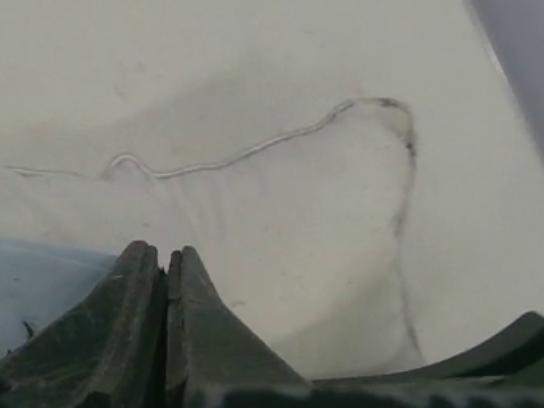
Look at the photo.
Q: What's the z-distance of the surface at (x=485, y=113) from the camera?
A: 57.3 cm
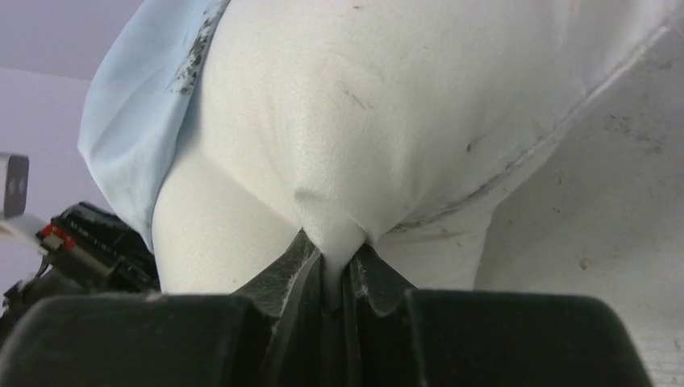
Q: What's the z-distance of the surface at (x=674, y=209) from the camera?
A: 15.1 cm
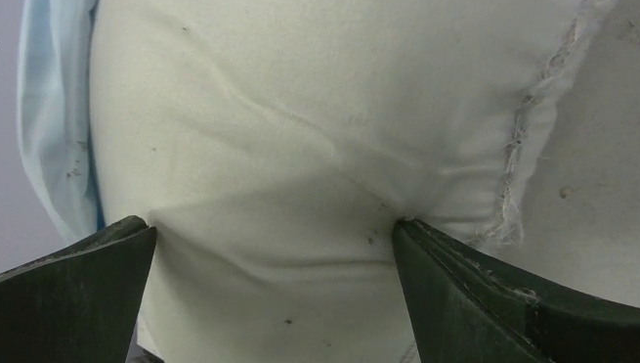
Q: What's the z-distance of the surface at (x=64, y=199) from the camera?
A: 18.4 cm
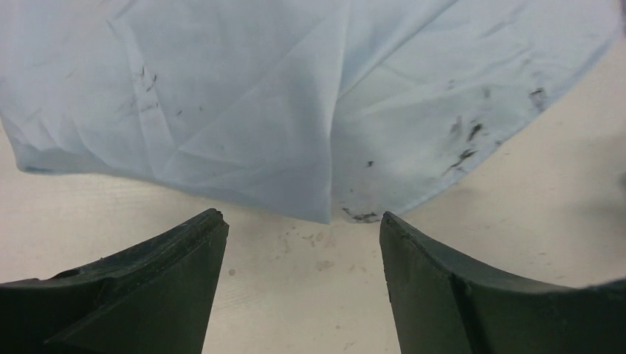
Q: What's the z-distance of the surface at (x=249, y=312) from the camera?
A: 32.8 cm
